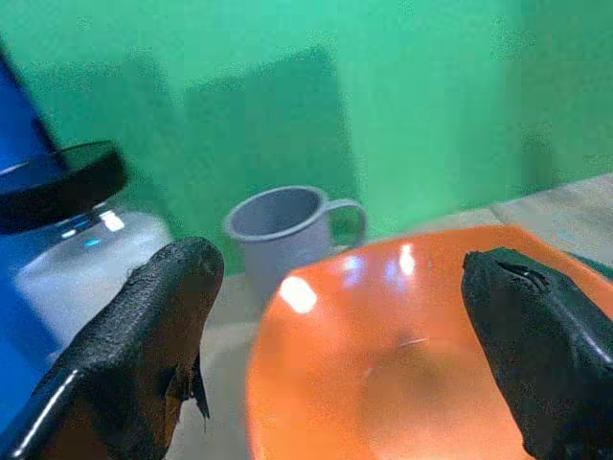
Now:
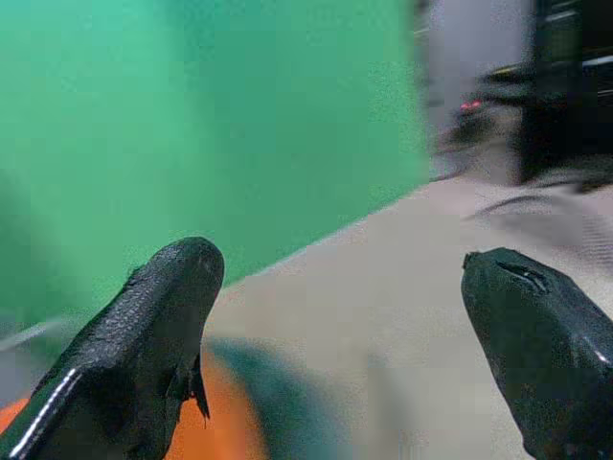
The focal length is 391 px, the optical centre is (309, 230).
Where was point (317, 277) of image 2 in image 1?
[557, 220]
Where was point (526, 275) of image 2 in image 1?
on the gripper
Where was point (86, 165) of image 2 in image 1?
[390, 69]
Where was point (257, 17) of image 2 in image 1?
out of view
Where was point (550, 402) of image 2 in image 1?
on the gripper
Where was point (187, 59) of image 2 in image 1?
out of view
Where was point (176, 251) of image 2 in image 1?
on the gripper
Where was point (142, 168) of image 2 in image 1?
[431, 81]
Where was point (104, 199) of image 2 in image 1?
[392, 105]
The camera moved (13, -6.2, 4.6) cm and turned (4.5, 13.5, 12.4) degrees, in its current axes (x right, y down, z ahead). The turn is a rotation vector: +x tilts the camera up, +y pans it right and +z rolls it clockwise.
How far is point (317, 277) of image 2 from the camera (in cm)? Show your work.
In image 1: (557, 220)
Lens distortion: small
Without the rotation = (557, 220) rotated by (-4.5, -13.5, -12.4) degrees = (439, 212)
Shift in x = 439 - 317 = 122 px
Pixels from centre = 439 - 309 = 130 px
Depth = (focal length × move right - pixels from centre × move ahead) / shift = (391 × 13 - 130 × 4.6) / 122 = (5083 - 598) / 122 = 4485 / 122 = 36.8 cm
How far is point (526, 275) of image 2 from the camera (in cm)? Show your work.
In image 1: it moves with the camera, so can't triangulate
Depth ≈ 7.8 cm
